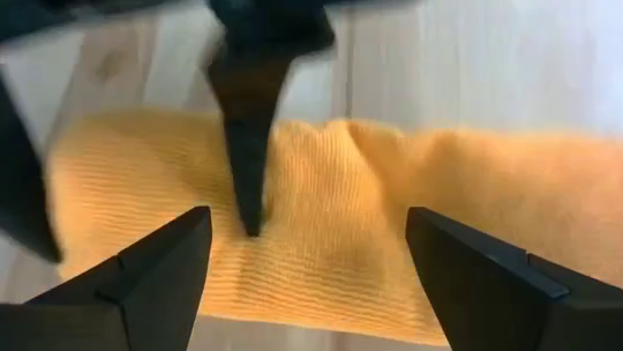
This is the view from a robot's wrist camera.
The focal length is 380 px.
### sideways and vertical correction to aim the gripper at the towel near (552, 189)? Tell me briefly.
3.3 inches right and 0.0 inches up.

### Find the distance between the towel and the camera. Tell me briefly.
Approximately 5.2 inches.

